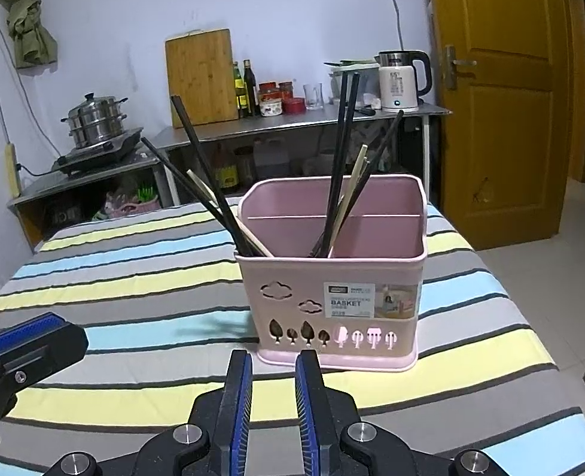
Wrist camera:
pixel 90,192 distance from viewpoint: 1.4 m
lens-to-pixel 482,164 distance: 1.5 m
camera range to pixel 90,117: 1.3 m
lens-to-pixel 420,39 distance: 1.6 m
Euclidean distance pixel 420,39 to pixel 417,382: 1.8 m
